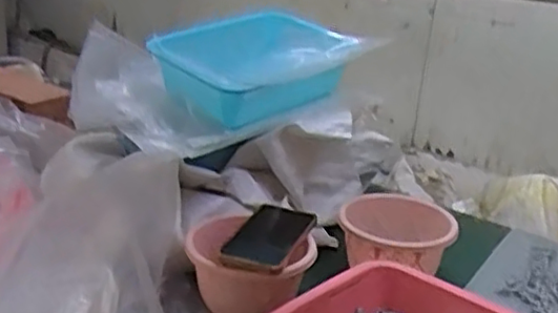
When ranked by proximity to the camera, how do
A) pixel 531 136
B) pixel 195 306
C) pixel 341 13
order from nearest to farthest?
pixel 195 306, pixel 531 136, pixel 341 13

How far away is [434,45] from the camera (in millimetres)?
1879

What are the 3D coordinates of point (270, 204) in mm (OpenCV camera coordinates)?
(-11, 62, 887)

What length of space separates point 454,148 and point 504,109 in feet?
0.599

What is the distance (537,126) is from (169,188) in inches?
53.56

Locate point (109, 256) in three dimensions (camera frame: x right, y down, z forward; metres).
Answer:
(-0.162, 0.096, 0.655)

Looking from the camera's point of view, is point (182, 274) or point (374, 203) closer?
point (182, 274)

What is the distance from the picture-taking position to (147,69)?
91.6cm

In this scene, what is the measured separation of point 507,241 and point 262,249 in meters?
0.358

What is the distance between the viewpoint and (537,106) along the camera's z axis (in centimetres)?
180.4

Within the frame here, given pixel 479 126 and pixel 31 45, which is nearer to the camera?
pixel 479 126

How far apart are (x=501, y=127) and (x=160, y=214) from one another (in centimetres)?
138.9

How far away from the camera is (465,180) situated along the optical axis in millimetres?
1887

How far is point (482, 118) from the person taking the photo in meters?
1.885

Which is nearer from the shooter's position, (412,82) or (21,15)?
(412,82)

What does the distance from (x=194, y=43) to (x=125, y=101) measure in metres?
0.139

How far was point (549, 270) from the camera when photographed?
913mm

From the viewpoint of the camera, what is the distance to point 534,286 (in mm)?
884

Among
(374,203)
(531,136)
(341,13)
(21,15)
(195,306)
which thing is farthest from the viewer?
(21,15)

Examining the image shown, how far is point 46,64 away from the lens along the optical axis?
246.8cm

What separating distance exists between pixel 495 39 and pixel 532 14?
10.9 centimetres

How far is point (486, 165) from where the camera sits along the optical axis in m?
1.921

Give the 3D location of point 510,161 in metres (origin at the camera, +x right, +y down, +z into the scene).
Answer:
(0.632, 0.013, 1.887)
